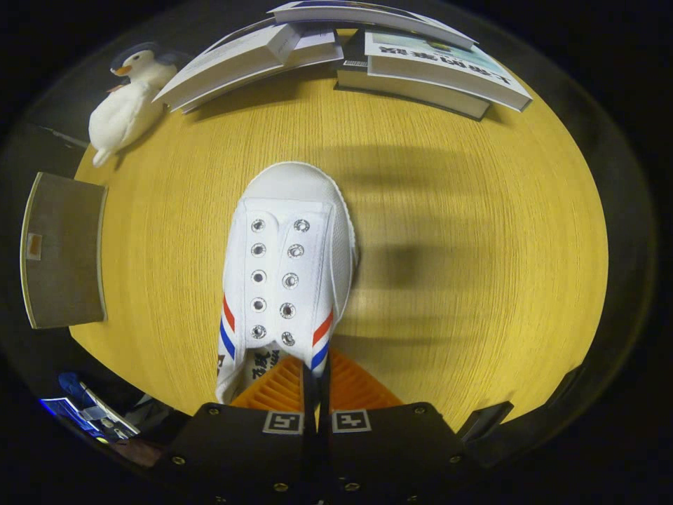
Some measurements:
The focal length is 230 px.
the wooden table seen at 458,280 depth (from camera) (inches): 6.7
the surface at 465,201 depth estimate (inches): 6.7
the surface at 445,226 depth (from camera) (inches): 6.8
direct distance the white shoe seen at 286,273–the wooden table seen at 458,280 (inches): 5.4
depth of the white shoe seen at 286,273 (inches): 4.8
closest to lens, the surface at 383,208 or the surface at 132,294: surface at 383,208
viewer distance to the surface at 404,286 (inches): 7.0
